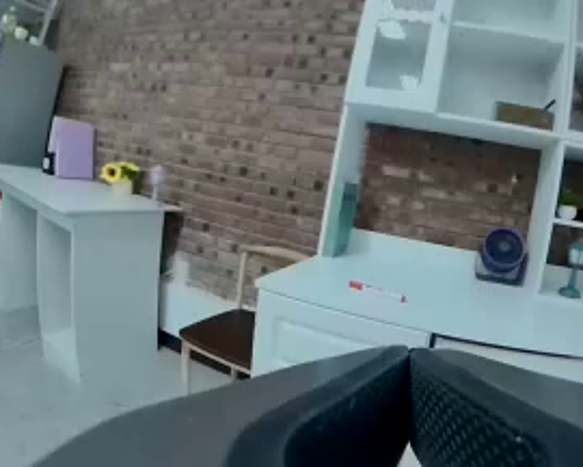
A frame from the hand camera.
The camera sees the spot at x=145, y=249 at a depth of 1.56 metres.
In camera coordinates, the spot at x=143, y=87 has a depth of 1.79 metres.
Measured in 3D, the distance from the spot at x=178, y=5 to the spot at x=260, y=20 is 0.61 metres.
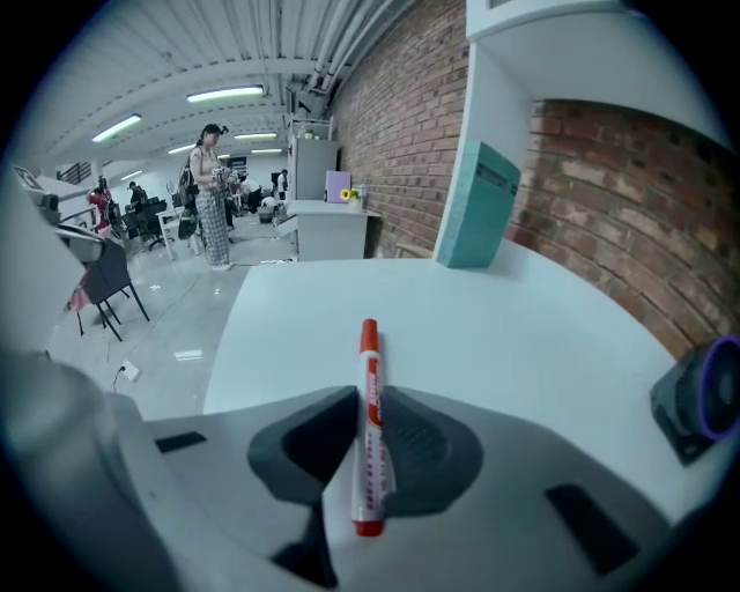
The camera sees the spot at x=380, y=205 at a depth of 1.15 metres.
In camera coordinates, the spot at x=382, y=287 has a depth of 0.24 metres.
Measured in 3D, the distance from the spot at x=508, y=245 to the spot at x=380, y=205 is 0.97 metres.
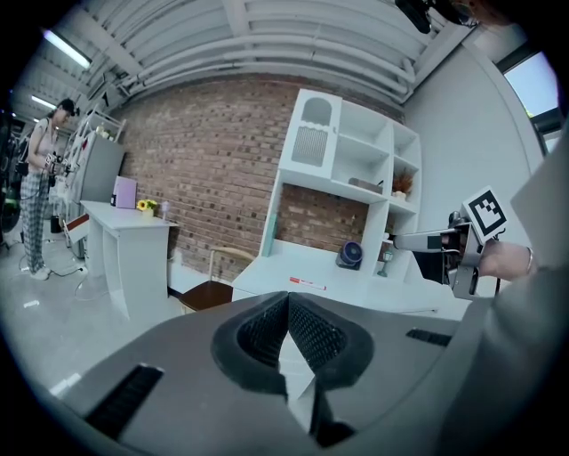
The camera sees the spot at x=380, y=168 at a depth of 0.80 metres.
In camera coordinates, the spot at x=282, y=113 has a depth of 1.01 metres.
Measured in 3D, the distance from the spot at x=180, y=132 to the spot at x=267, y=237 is 1.47 metres.
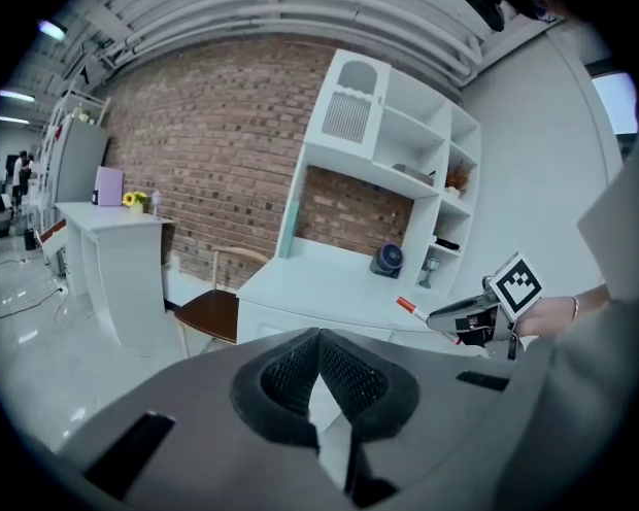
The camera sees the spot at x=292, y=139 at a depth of 0.82 metres.
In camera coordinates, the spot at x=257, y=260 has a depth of 0.89 metres.
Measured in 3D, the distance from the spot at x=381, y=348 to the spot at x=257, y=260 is 0.91 metres.
